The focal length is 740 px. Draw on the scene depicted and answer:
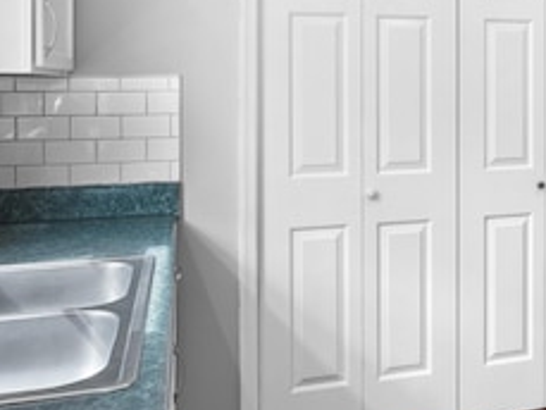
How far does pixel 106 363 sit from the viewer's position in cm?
129

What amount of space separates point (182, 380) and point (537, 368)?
136 cm

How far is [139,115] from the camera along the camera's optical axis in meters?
2.57

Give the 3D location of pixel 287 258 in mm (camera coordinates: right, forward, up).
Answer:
(66, 2729, -182)

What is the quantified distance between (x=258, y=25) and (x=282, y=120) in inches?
13.5

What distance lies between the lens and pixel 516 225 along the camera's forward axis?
285 cm

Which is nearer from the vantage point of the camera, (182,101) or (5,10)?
(5,10)

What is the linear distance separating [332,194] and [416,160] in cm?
34

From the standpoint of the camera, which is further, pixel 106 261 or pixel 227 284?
pixel 227 284

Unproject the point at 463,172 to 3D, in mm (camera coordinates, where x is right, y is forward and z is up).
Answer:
(734, 2779, 123)

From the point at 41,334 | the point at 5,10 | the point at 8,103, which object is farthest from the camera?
the point at 8,103

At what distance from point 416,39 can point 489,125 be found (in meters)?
0.45

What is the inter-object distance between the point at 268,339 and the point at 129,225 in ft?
2.19

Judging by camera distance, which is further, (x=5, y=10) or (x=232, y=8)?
(x=232, y=8)

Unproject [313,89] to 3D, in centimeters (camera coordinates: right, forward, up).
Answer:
(15, 265, 42)

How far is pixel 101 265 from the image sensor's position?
190cm

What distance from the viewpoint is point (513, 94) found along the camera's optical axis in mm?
2761

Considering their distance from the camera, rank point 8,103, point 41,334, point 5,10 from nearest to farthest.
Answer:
point 41,334 → point 5,10 → point 8,103

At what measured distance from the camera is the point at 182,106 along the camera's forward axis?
259 cm

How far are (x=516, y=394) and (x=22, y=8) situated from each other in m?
2.23

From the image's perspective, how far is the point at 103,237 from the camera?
88.5 inches

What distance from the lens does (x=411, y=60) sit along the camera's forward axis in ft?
8.78

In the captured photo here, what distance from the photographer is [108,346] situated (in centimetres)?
146
